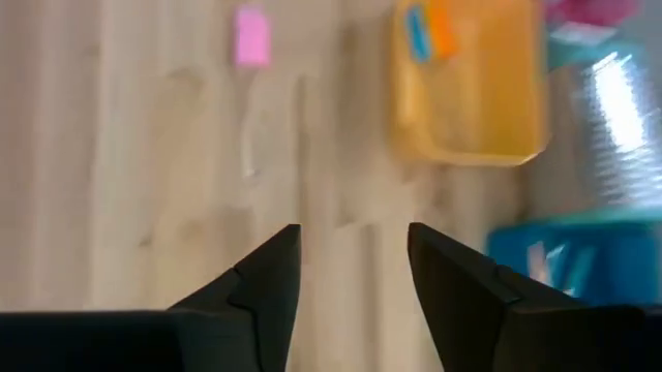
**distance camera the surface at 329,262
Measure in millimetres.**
343 millimetres.

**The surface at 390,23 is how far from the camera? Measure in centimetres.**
39.0 centimetres.

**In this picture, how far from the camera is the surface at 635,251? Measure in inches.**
15.9 inches.

